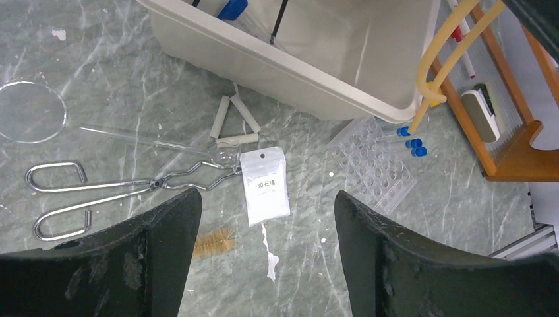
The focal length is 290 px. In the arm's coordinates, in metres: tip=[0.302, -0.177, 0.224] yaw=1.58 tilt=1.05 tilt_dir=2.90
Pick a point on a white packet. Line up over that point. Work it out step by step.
White packet: pixel (262, 162)
Going straight down, the gripper lands at: (203, 191)
Error right in the image ≈ 0.067 m
Error up in the image ≈ 0.037 m
Image right, in the arm's axes = (cos(yaw), sin(yaw)) = (cos(1.58), sin(1.58)) = (-0.009, 1.000)
Image up, in the arm's axes = (-sin(yaw), cos(yaw)) = (-1.000, -0.009)
Move = error right × image right + error up × image up = 0.067 × (-0.009, 1.000) + 0.037 × (-1.000, -0.009) = (-0.038, 0.067) m
New position = tip + move = (0.302, -0.177) + (-0.038, 0.067) = (0.264, -0.110) m
Distance to move = √((-0.038)² + 0.067²) = 0.077 m
Already lined up (within 0.02 m)? 0.077 ≥ 0.02, so no
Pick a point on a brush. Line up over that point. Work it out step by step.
Brush: pixel (214, 244)
Going straight down, the gripper lands at: (203, 191)
Error right in the image ≈ 0.012 m
Error up in the image ≈ -0.060 m
Image right, in the arm's axes = (cos(yaw), sin(yaw)) = (cos(1.58), sin(1.58)) = (-0.009, 1.000)
Image up, in the arm's axes = (-sin(yaw), cos(yaw)) = (-1.000, -0.009)
Move = error right × image right + error up × image up = 0.012 × (-0.009, 1.000) + (-0.060) × (-1.000, -0.009) = (0.060, 0.013) m
New position = tip + move = (0.302, -0.177) + (0.060, 0.013) = (0.362, -0.164) m
Distance to move = √(0.060² + 0.013²) = 0.061 m
Already lined up (within 0.02 m)? 0.061 ≥ 0.02, so no
